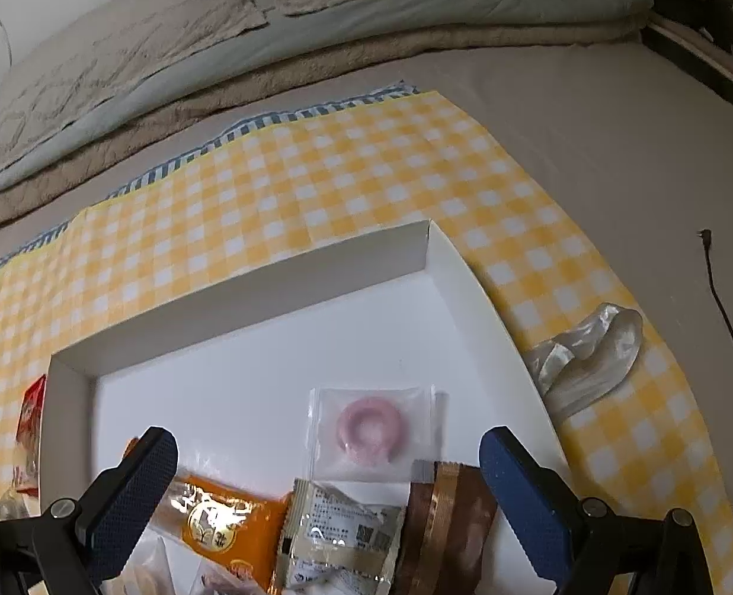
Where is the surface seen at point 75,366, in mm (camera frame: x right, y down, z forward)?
(-239, 53, 226)

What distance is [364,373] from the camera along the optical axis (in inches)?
9.18

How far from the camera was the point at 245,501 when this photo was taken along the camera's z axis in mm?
165

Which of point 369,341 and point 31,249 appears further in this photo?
point 31,249

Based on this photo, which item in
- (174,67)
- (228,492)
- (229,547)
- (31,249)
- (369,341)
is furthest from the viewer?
(174,67)

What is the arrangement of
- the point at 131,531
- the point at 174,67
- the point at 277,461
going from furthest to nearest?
the point at 174,67
the point at 277,461
the point at 131,531

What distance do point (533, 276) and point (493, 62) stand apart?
520 millimetres

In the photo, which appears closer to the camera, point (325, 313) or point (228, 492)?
point (228, 492)

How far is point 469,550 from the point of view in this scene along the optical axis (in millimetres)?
152

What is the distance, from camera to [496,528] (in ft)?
0.551

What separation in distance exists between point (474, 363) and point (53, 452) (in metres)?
0.310

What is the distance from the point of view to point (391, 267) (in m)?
0.264

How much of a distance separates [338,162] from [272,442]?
0.279 metres

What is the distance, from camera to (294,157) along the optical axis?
374 millimetres

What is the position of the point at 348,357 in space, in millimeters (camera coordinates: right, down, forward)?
(-12, 40, 240)

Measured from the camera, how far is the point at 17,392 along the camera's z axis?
0.799ft

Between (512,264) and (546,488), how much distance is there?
22.1cm

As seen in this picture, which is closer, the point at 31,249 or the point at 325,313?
the point at 325,313

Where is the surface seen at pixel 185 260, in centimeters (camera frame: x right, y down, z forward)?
(-16.8, -3.7, 30.8)

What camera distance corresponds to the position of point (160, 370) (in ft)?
0.806

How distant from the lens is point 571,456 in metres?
0.184

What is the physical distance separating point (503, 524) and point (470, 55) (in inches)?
28.63

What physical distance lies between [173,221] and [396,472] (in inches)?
12.75
